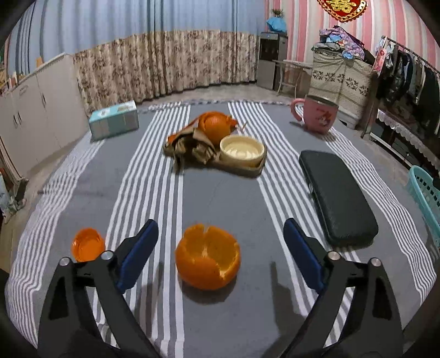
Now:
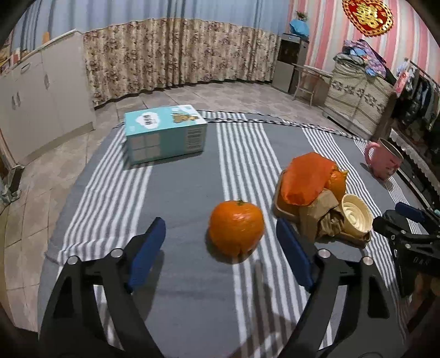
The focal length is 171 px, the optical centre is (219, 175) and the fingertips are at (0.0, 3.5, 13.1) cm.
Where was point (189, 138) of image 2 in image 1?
[126, 120]
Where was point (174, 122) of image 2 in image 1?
[117, 111]
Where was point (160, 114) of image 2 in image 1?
[111, 109]
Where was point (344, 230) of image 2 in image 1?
[222, 160]
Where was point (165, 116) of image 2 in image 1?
[114, 109]
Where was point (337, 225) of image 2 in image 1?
[205, 153]
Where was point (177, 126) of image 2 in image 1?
[118, 113]
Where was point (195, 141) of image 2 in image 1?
[130, 122]
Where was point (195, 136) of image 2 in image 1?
[130, 118]
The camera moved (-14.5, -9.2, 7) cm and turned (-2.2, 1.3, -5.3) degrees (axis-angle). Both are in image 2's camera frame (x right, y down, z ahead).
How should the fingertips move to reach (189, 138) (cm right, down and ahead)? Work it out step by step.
Match in image 1: (126, 120)
Lens distortion: too large to triangulate
Depth by eye ≈ 21.9 cm
Right of the camera ≈ -4.0 cm
Down from the camera ≈ -4.8 cm
From the fingertips = (right, down, depth) - fingertips = (-4.0, -4.8, 21.9) - (0.0, 3.5, 13.1) = (-4.0, -8.3, 8.8) cm
Between the fingers? no
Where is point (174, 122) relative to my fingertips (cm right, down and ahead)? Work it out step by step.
Match in image 1: (117, 111)
Lens distortion: too large to triangulate
Depth by eye ≈ 20.4 cm
Right of the camera ≈ -5.7 cm
Down from the camera ≈ -6.6 cm
From the fingertips = (right, down, depth) - fingertips = (-5.7, -6.6, 20.4) - (0.0, 3.5, 13.1) = (-5.7, -10.1, 7.3) cm
Between the fingers? no
